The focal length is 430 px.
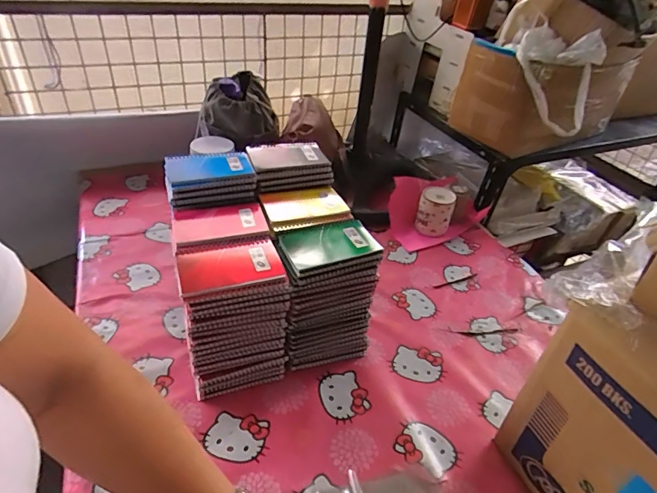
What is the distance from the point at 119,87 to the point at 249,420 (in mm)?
854

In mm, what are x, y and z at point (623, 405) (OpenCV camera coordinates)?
(285, 153, 414)

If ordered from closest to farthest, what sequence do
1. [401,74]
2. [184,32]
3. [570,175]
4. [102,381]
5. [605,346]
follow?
[102,381] < [605,346] < [184,32] < [401,74] < [570,175]

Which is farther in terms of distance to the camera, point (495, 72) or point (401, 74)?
point (401, 74)

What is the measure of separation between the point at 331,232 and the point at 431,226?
0.43 m

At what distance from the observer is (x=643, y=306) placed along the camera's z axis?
421mm

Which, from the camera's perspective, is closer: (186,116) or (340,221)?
(340,221)

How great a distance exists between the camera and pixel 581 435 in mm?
475

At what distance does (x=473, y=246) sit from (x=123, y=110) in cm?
91.8

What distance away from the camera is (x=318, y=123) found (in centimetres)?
107.8

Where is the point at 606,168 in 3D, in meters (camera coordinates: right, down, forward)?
(1.038, -0.291, 1.601)

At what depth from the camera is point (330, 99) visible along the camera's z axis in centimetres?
131.7

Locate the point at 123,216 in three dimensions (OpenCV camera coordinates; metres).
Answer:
(-0.465, -0.067, 0.974)

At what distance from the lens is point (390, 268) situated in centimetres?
92.1

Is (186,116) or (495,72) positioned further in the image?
(186,116)

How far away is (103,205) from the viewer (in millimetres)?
1014

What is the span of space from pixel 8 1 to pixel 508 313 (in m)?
1.17

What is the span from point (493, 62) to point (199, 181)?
689 millimetres

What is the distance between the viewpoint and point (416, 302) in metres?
0.85

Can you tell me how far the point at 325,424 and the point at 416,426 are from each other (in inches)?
5.35

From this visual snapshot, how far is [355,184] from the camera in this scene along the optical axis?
1162 mm

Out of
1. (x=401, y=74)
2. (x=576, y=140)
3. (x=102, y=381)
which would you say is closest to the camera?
(x=102, y=381)

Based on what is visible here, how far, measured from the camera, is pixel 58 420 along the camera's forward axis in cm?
32.0
